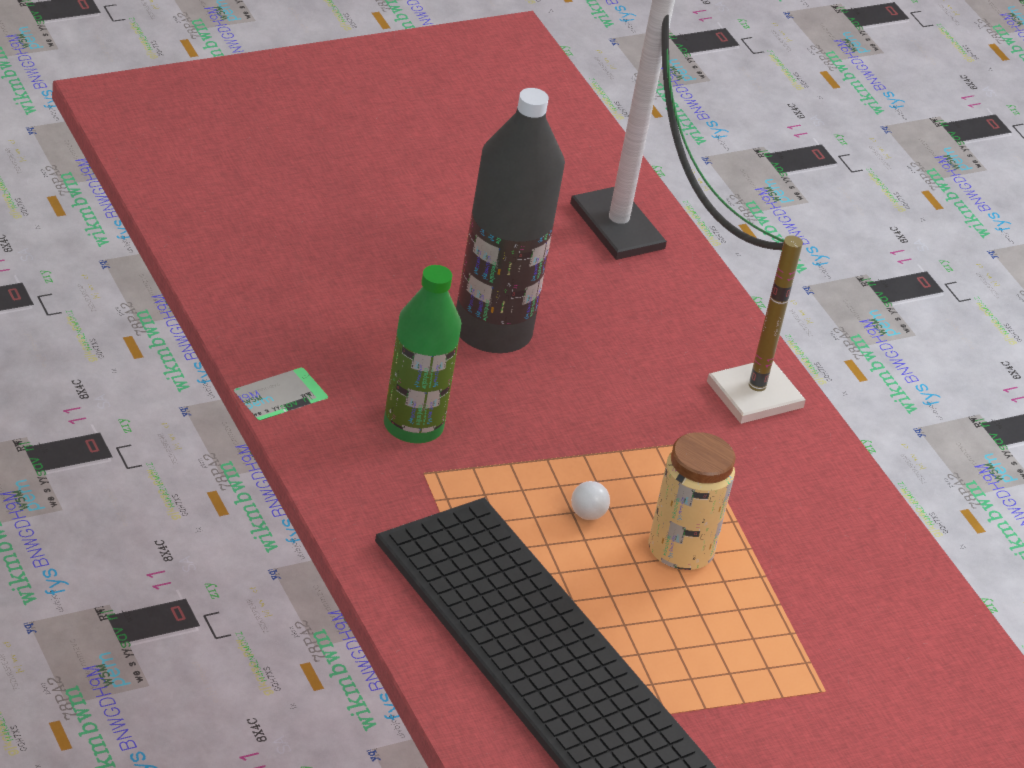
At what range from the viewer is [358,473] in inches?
126.25

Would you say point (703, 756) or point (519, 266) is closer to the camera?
point (703, 756)

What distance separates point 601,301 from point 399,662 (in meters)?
0.625

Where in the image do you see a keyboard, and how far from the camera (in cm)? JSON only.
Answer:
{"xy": [536, 643], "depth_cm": 303.1}

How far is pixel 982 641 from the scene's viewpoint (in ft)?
10.324

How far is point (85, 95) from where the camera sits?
363.4 centimetres

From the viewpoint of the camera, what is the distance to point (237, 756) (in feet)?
12.353

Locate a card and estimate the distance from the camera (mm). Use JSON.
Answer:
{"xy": [280, 393], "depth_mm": 3283}

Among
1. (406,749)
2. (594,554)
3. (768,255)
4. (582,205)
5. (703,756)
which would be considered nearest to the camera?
(703,756)

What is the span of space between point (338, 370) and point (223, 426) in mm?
912

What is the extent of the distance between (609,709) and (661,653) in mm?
115

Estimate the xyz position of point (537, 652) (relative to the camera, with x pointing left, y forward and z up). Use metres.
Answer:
(-0.025, 3.022, -0.260)

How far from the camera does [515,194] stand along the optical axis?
3244 mm

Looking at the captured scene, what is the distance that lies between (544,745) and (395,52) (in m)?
1.138

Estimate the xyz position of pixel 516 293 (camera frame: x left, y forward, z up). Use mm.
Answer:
(-5, 3332, 97)

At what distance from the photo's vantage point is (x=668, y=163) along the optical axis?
4812 millimetres

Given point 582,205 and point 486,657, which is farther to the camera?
point 582,205

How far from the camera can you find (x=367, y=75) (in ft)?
12.282

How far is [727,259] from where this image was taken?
464.8 centimetres
